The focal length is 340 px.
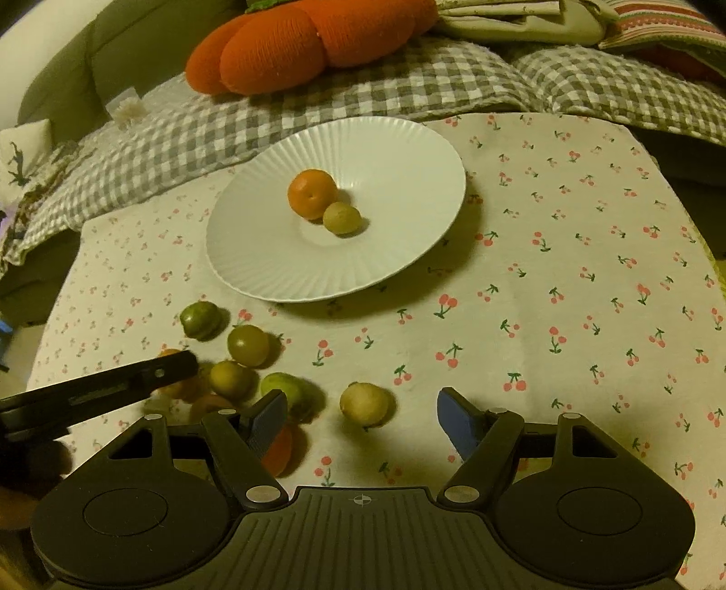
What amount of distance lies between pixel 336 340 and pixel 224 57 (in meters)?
0.358

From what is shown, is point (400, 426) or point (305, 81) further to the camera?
point (305, 81)

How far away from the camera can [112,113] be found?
1.478 ft

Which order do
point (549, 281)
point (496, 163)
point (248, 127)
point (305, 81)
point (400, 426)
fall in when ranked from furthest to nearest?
point (248, 127), point (305, 81), point (496, 163), point (549, 281), point (400, 426)

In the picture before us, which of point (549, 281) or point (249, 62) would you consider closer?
point (549, 281)

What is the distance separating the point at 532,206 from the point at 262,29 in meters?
0.350

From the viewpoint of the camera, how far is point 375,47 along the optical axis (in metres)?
0.294

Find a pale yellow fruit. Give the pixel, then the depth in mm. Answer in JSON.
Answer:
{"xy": [365, 404], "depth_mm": 180}

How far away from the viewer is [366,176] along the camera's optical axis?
29.1cm

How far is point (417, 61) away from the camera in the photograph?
1.099 feet

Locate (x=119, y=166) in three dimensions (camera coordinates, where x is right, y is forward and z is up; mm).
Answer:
(-383, 390, 230)

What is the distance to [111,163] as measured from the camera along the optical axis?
396 mm

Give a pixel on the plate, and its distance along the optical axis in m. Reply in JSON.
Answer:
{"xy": [272, 272], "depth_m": 0.238}

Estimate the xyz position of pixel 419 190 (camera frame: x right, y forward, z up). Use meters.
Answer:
(0.044, 0.253, 0.097)

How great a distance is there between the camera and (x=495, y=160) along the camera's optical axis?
28.6 cm

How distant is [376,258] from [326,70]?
1.011 feet

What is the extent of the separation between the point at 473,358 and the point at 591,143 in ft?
0.888

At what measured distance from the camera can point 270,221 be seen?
28.4cm

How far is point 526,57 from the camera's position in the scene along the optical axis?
36.7 cm
